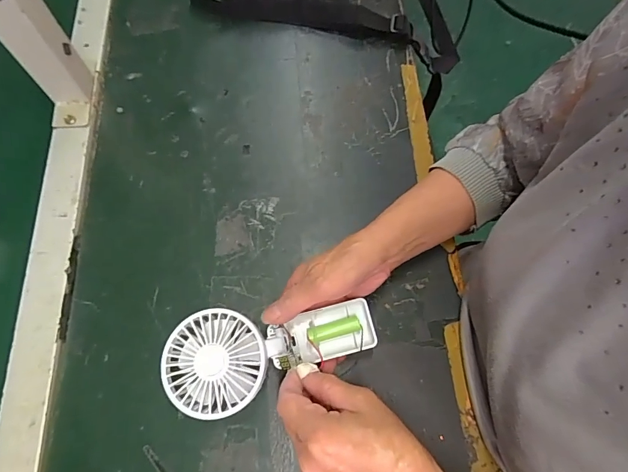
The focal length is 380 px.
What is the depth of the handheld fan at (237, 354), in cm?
33.5
